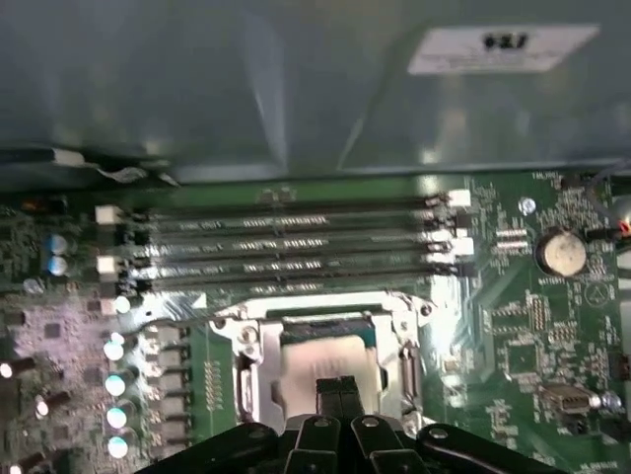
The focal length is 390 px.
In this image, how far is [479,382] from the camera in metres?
0.18

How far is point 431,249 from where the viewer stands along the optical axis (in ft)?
0.58

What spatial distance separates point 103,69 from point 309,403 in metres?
0.14

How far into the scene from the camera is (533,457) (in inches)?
7.17

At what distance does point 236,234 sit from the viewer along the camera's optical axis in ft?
0.58

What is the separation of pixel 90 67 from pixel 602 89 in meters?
0.12

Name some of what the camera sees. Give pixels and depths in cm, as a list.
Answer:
- pale silvery square cpu (305, 359): 17.0 cm

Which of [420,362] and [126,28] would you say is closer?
[126,28]

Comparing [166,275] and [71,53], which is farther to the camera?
[166,275]

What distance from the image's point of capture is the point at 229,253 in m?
0.18

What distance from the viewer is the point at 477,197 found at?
184mm

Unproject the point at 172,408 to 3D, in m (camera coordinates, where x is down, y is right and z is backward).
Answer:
(0.072, -0.061, -0.168)

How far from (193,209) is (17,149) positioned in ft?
0.23

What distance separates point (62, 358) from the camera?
17.2 centimetres

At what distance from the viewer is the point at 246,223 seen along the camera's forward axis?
0.18 meters

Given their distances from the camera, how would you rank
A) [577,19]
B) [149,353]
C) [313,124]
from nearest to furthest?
[577,19] < [313,124] < [149,353]

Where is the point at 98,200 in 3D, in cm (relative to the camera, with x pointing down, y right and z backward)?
(-1.8, -9.7, -17.5)

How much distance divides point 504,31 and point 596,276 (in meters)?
0.17
